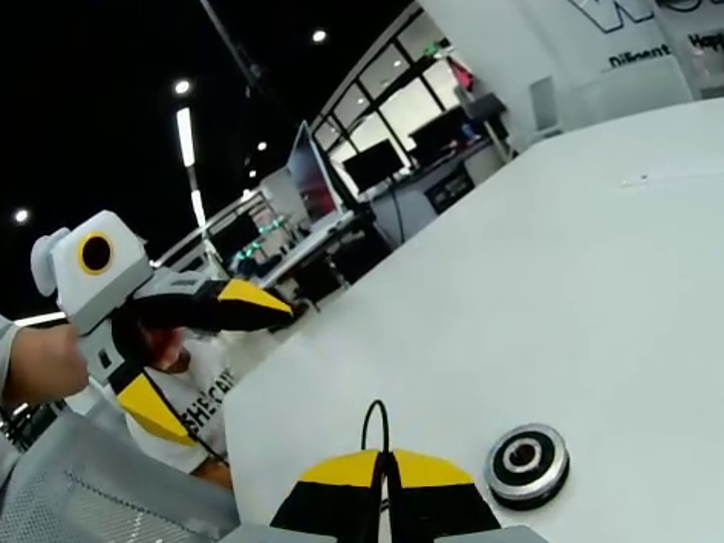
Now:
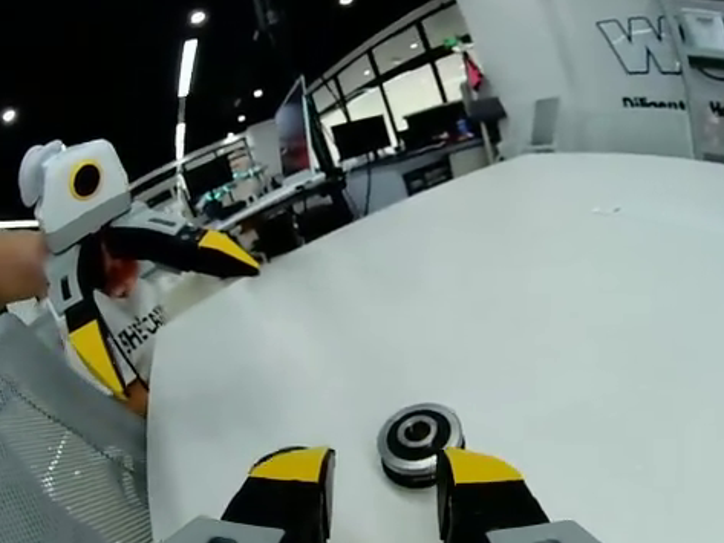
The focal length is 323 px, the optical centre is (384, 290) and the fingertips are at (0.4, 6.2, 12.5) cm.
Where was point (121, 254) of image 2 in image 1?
[156, 325]
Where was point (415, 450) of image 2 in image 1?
[524, 474]
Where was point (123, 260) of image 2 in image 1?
[162, 332]
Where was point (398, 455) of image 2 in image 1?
[507, 481]
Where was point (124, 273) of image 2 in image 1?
[166, 344]
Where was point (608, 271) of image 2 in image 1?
[652, 245]
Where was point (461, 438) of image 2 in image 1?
[566, 454]
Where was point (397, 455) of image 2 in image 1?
[506, 482]
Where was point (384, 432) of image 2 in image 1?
[489, 461]
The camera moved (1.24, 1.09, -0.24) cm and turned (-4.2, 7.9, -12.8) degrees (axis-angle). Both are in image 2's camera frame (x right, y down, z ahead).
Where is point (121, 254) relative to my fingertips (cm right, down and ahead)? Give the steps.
In image 1: (156, 325)
Lens distortion: too large to triangulate
Depth ≈ 18.8 cm
Right of the camera ≈ -20.3 cm
Down from the camera ≈ -2.8 cm
From the fingertips = (right, down, depth) − fingertips = (-20.3, -2.8, 18.8) − (0.4, 6.2, 12.5) = (-20.7, -9.0, 6.3) cm
Between the fingers? no
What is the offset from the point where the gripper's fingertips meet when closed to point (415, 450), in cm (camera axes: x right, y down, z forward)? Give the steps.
In image 1: (524, 474)
Lens distortion: too large to triangulate
Depth ≈ 13.5 cm
Right of the camera ≈ 1.4 cm
Down from the camera ≈ 7.3 cm
From the fingertips = (right, down, depth) − fingertips = (1.4, 7.3, 13.5) − (0.4, 6.2, 12.5) = (1.0, 1.1, 1.0) cm
Between the fingers? maybe
